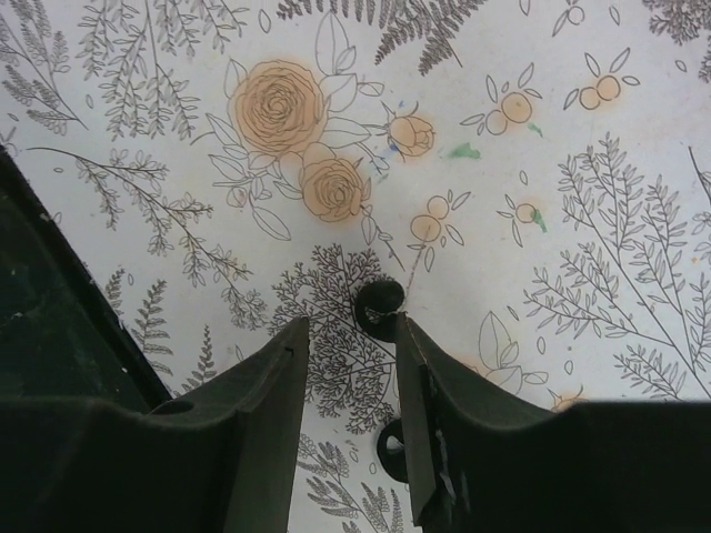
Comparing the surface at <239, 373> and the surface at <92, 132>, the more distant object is the surface at <92, 132>.
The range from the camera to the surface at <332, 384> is one hundred ninety-six millimetres.
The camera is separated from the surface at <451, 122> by one hundred eighty millimetres.
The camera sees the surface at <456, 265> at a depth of one hundred eighty-six millimetres.
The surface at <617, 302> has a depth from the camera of one hundred eighty-three millimetres.
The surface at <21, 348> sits two hundred seven millimetres from the camera.
